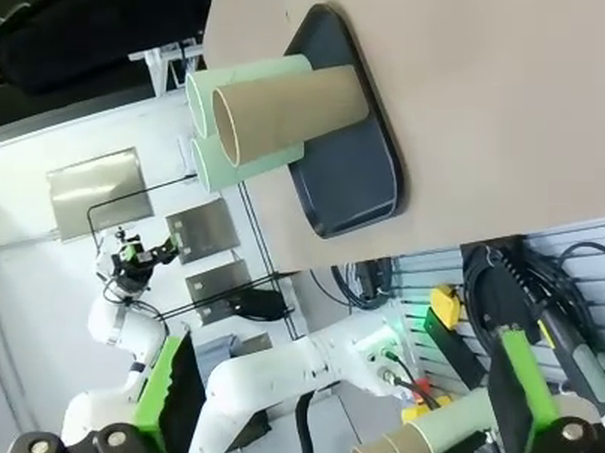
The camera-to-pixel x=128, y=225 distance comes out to 14 ft.
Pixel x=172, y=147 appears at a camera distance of 15 ft.
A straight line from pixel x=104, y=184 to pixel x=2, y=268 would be 4 ft long.
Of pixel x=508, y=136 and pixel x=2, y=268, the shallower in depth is pixel x=508, y=136.
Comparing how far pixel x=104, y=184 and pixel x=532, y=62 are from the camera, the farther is pixel x=104, y=184.
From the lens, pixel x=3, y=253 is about 13 ft away.
